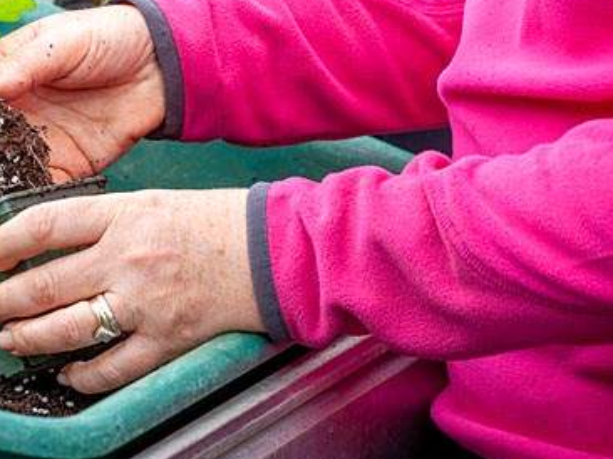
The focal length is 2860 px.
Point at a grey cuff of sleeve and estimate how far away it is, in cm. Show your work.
Location: (263, 263)
Opposite edges: (252, 188), (275, 340)
Span in pixels = sqrt((275 - 252)^2 + (340 - 188)^2) = 154 px
True span ≈ 7.4 cm
Distance from the camera = focal length * true span / span in pixels = 2860 * 7.4 / 154 = 137.4 cm
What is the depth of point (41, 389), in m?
1.436
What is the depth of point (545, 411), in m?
1.443
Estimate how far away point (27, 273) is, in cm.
139.5
